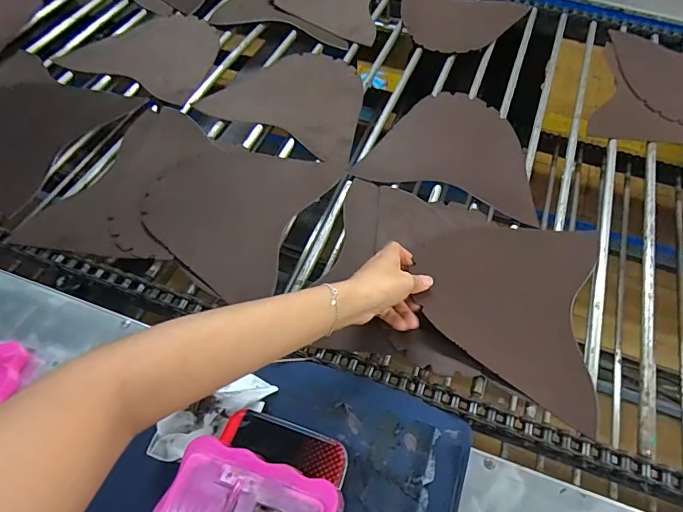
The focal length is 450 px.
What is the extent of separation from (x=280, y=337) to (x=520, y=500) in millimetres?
265

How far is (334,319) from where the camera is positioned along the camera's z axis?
39.6 centimetres

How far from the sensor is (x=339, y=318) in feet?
1.31

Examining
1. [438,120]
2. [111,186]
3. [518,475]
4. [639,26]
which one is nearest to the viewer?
[518,475]

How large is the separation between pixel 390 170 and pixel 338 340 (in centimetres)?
26.6

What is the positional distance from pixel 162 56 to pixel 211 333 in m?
0.64

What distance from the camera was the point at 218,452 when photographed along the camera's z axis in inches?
11.86

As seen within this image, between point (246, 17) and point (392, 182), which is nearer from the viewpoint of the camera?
point (392, 182)

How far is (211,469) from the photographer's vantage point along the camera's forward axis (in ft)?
0.96

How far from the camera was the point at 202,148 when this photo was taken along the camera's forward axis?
2.112 ft

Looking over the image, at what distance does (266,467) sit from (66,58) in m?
0.80

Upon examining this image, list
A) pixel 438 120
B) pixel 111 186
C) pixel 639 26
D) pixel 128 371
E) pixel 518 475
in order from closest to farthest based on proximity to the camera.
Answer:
1. pixel 128 371
2. pixel 518 475
3. pixel 111 186
4. pixel 438 120
5. pixel 639 26

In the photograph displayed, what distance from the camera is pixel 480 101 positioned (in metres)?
0.71

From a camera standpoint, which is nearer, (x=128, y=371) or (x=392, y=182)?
(x=128, y=371)

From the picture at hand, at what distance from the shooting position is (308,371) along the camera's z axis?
46.3cm

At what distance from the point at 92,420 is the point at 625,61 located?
935 millimetres

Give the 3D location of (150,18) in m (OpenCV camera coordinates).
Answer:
(-0.351, -0.438, 0.845)

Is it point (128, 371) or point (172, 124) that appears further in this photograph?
point (172, 124)

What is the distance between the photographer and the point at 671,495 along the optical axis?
409 mm

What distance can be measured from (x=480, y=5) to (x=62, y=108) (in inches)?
29.88

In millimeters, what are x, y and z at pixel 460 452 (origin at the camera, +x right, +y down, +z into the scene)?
(113, 185, 415)

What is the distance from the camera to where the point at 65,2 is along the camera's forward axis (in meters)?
0.87

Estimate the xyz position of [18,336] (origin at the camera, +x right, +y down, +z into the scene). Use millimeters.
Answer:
(-335, 84, 485)
